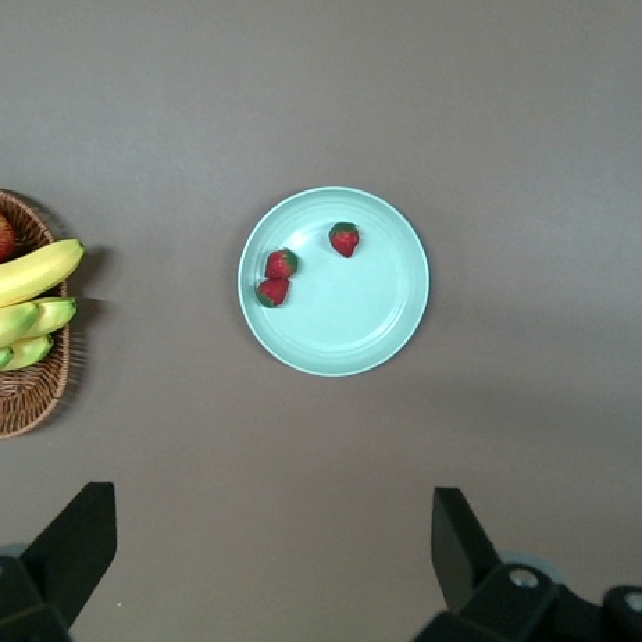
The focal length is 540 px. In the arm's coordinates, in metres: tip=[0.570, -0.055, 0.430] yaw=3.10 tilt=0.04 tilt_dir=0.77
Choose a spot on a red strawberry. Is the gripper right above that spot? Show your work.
Red strawberry: pixel (342, 235)
Where the gripper would land: (309, 326)
Gap right in the image ≈ 0.035 m
Gap up in the image ≈ 0.097 m
Image right, in the arm's axes = (cos(yaw), sin(yaw)) = (cos(3.10), sin(3.10)) = (-0.999, 0.042)
Image up, in the arm's axes = (-sin(yaw), cos(yaw)) = (-0.042, -0.999)
Move = gap right · image right + gap up · image up = 0.035 · (-0.999, 0.042) + 0.097 · (-0.042, -0.999) = (-0.039, -0.095) m
Goal = tip + move = (0.570, -0.055) + (-0.039, -0.095) = (0.531, -0.150) m
Distance to move = √((-0.039)² + (-0.095)²) = 0.103 m
Lined up (within 0.02 m)? 0.103 ≥ 0.02, so no
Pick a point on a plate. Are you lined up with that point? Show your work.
Plate: pixel (349, 314)
Where the gripper would land: (309, 326)
Gap right in the image ≈ 0.043 m
Gap up in the image ≈ 0.013 m
Image right, in the arm's axes = (cos(yaw), sin(yaw)) = (cos(3.10), sin(3.10)) = (-0.999, 0.042)
Image up, in the arm's axes = (-sin(yaw), cos(yaw)) = (-0.042, -0.999)
Move = gap right · image right + gap up · image up = 0.043 · (-0.999, 0.042) + 0.013 · (-0.042, -0.999) = (-0.044, -0.011) m
Goal = tip + move = (0.570, -0.055) + (-0.044, -0.011) = (0.526, -0.066) m
Distance to move = √((-0.044)² + (-0.011)²) = 0.045 m
Lined up (within 0.02 m)? 0.045 ≥ 0.02, so no
